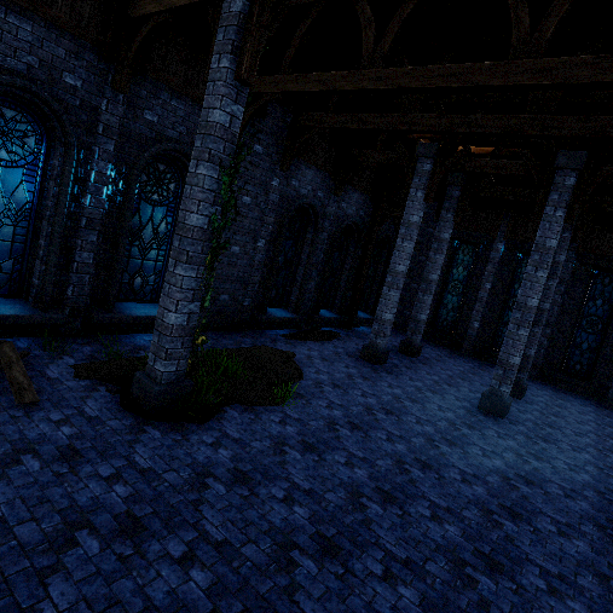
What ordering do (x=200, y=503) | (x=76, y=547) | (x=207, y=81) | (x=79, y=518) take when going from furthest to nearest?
(x=207, y=81)
(x=200, y=503)
(x=79, y=518)
(x=76, y=547)

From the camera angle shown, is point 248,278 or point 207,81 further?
point 248,278

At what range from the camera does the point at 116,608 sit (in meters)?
3.36

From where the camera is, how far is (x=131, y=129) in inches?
339

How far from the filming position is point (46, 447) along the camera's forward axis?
5131 millimetres

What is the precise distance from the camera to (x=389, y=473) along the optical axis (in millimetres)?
6291

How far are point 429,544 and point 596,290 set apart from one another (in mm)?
15609

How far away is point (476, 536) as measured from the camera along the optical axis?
5202mm

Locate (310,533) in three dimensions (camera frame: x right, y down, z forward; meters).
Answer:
(0.06, 2.65, 4.61)

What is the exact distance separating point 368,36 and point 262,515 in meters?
8.86

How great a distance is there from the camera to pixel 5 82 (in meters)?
6.74

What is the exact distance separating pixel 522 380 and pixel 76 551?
12979 mm

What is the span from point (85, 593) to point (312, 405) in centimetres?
522

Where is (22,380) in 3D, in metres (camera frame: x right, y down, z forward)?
(-4.39, 1.14, 6.43)

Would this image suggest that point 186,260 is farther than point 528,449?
No

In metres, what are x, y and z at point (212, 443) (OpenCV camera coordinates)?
(-1.40, 2.06, 6.04)

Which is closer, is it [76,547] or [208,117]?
[76,547]

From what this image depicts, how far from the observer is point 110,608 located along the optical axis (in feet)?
11.0

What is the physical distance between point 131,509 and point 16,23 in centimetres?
796

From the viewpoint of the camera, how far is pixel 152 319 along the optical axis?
9936 mm

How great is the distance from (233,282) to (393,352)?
274 inches

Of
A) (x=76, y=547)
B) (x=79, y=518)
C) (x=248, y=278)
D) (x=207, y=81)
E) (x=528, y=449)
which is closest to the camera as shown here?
(x=76, y=547)

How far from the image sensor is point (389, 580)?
164 inches
